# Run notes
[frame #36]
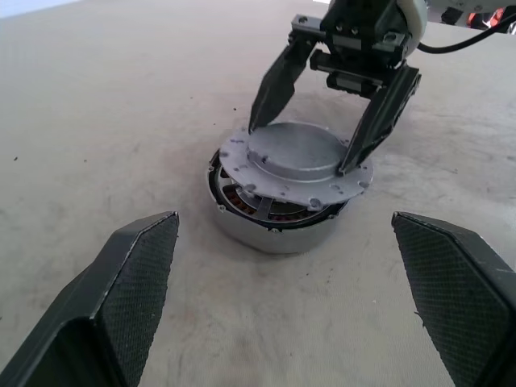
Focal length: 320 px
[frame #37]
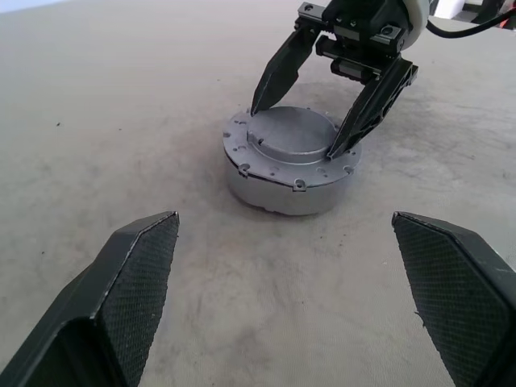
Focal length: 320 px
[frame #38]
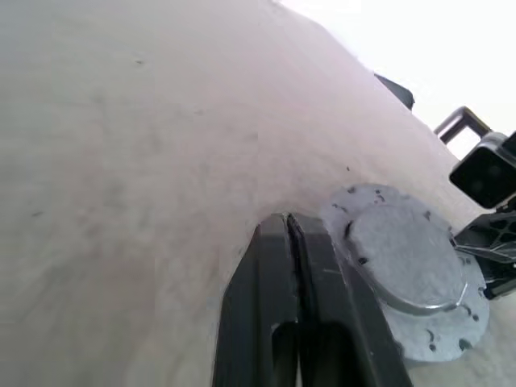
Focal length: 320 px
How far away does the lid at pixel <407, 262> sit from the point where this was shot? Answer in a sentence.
Measured from the camera, the lid at pixel <407, 262> is 6.1 in away.

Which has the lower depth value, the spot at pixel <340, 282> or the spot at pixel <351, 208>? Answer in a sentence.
In the comparison between the spot at pixel <340, 282> and the spot at pixel <351, 208>, the closer to the camera is the spot at pixel <340, 282>.

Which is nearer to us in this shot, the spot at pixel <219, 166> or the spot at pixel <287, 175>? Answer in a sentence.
Between the spot at pixel <219, 166> and the spot at pixel <287, 175>, the one that comes first in depth is the spot at pixel <219, 166>.

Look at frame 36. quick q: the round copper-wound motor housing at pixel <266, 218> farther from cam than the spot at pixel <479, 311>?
yes

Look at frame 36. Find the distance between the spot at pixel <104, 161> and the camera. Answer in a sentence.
The spot at pixel <104, 161> has a depth from the camera of 10.0 in.

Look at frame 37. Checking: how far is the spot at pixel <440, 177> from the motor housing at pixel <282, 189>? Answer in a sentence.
The 3D distance between the spot at pixel <440, 177> and the motor housing at pixel <282, 189> comes to 5.8 in.

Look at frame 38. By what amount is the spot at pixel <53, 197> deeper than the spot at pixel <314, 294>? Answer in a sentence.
The spot at pixel <53, 197> is more remote from the camera than the spot at pixel <314, 294> by 3.0 in.

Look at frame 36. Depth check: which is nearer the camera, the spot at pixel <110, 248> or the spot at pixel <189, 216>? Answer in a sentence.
Looking at the spot at pixel <110, 248> and the spot at pixel <189, 216>, what sits nearer the lens is the spot at pixel <110, 248>.

